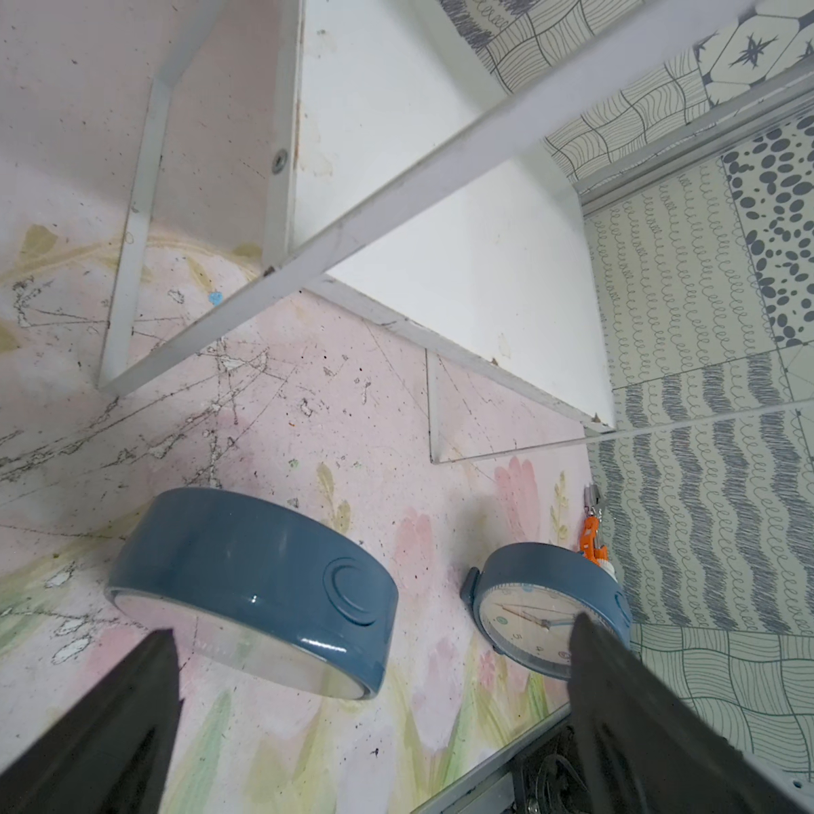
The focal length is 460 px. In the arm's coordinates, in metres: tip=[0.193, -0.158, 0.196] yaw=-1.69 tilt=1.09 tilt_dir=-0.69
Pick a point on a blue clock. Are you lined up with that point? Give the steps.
Blue clock: pixel (537, 583)
Going straight down, the gripper lands at: (92, 618)
Offset right in the picture: about 0.287 m
Offset up in the picture: about 0.014 m
Picture right, in the arm's axes = (cos(yaw), sin(yaw)) = (cos(-1.69), sin(-1.69)) = (-0.119, -0.993)
Picture up, in the arm's axes = (-sin(yaw), cos(yaw)) = (0.993, -0.119)
Move = offset right * picture right + offset up * picture up = 0.287 * (-0.119, -0.993) + 0.014 * (0.993, -0.119) = (-0.020, -0.287) m
Target = tip + move = (0.193, -0.158) + (-0.020, -0.287) = (0.173, -0.445) m
Distance to move = sqrt((-0.020)^2 + (-0.287)^2) = 0.288 m
Lined up (within 0.02 m)? 0.288 >= 0.02, so no
